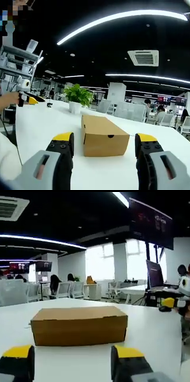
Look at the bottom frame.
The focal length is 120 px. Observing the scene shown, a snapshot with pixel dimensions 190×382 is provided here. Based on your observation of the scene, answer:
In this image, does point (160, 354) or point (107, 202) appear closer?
point (160, 354)

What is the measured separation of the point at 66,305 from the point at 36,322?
0.614 metres

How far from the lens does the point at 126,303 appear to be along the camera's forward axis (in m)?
2.432

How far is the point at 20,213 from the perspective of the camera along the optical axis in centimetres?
195.1

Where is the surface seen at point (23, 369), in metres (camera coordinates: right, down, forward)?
(-0.046, 0.058, 0.061)

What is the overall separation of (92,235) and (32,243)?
260.9cm

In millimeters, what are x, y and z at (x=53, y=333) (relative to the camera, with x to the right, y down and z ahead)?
(-121, 139, 336)

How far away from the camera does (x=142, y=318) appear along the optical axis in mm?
618

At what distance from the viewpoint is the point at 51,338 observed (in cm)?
33.6

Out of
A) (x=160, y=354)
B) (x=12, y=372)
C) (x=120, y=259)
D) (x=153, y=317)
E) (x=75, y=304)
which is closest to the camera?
(x=12, y=372)

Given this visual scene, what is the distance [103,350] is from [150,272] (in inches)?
32.63

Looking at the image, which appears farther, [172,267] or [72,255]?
[72,255]

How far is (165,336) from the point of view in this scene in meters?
0.384

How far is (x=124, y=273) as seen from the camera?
16.784 feet

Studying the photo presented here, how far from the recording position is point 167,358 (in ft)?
0.849

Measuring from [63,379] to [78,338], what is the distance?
0.507ft

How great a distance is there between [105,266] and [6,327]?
17.612 ft

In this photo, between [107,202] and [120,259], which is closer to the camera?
[107,202]

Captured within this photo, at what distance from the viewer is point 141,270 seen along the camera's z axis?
473.5cm

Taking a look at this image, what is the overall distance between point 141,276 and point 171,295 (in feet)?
15.175

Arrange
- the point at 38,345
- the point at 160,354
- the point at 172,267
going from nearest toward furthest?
the point at 160,354 → the point at 38,345 → the point at 172,267

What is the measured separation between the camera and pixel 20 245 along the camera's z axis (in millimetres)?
4429

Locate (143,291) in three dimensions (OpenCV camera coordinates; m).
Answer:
(0.891, 0.076, 2.153)
